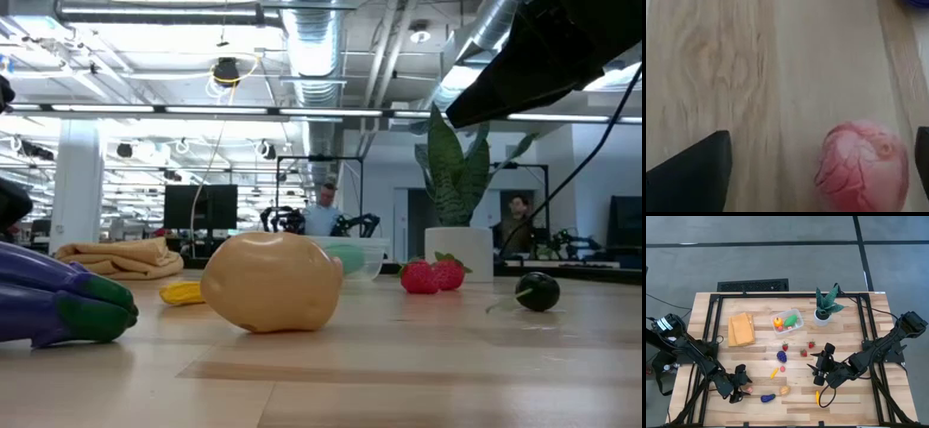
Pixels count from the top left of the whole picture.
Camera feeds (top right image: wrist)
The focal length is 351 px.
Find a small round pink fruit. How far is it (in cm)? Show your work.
Location: (863, 171)
Endpoints: (819, 161), (908, 182)
Apparent size = √((908 − 819)² + (182 − 161)²) = 91 px
Real size ≈ 2.6 cm
Depth = focal length × real size / apparent size = 351 × 2.6 / 91 = 10.0 cm
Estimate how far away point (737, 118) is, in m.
0.117
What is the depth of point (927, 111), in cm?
13.3
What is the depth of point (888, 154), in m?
0.101
